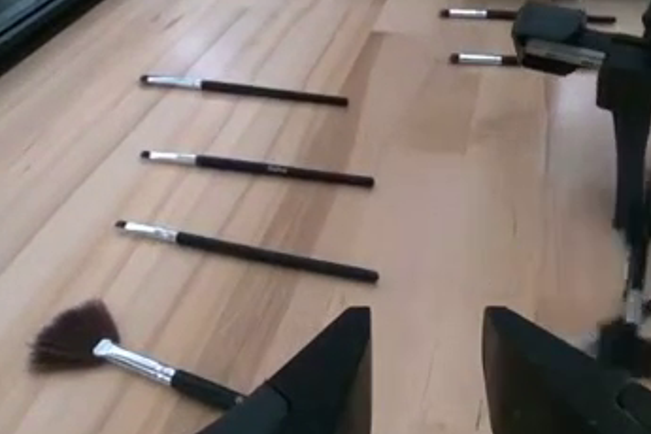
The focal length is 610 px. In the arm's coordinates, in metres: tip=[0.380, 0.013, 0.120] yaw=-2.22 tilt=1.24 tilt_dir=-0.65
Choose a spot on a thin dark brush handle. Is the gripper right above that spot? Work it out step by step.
Thin dark brush handle: at (195, 242)
Spot straight below the gripper: below the picture
Error right in the picture ≈ -0.098 m
Error up in the picture ≈ 0.159 m
Picture right, in the arm's axes = (cos(yaw), sin(yaw)) = (cos(-2.22), sin(-2.22)) = (-0.605, -0.797)
Picture up, in the arm's axes = (-sin(yaw), cos(yaw)) = (0.797, -0.605)
Move = error right × picture right + error up × picture up = -0.098 × (-0.605, -0.797) + 0.159 × (0.797, -0.605) = (0.186, -0.018) m
New position = tip + move = (0.380, 0.013) + (0.186, -0.018) = (0.566, -0.005) m
Length of the move = √(0.186² + (-0.018)²) = 0.187 m
Lined up (within 0.02 m)? 0.187 ≥ 0.02, so no
